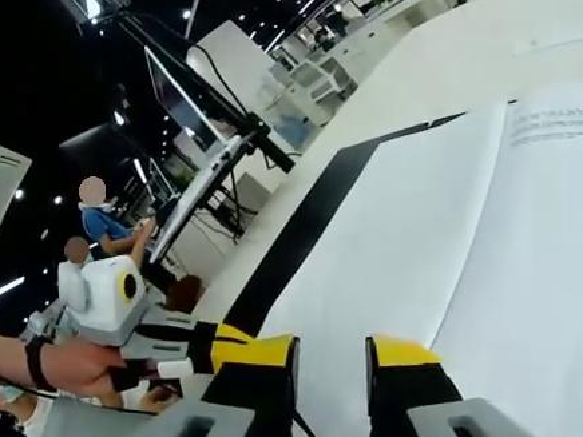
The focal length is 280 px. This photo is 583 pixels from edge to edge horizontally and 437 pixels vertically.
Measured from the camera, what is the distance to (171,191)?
1335 millimetres

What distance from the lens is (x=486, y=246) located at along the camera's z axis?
13.2 cm

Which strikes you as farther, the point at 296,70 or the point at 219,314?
the point at 296,70

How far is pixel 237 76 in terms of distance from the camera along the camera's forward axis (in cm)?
400.8

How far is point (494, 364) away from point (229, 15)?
18.313 ft

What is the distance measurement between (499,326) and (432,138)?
213 mm

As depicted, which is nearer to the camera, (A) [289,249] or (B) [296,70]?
(A) [289,249]

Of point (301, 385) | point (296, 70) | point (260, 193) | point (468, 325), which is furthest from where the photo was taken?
point (296, 70)

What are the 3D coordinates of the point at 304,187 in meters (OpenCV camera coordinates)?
(0.020, -0.049, 0.453)

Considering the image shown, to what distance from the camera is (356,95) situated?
0.63m

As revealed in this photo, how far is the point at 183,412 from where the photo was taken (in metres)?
0.06

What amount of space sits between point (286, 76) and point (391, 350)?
12.357 feet

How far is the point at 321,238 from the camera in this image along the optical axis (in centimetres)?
29.9

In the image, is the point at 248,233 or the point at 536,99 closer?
the point at 536,99

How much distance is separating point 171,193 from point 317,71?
2.30m

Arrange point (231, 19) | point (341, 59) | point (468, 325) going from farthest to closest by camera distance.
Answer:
point (231, 19) > point (341, 59) > point (468, 325)

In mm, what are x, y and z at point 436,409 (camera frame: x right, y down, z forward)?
(38, 54, 57)

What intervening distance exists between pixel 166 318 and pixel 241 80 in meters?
4.45

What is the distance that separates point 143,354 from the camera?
196 millimetres

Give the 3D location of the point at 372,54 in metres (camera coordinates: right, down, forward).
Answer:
(0.695, -1.507, 2.187)

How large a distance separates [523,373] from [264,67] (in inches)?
189.02

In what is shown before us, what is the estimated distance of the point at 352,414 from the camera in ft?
0.42

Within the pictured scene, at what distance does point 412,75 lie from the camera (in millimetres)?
441
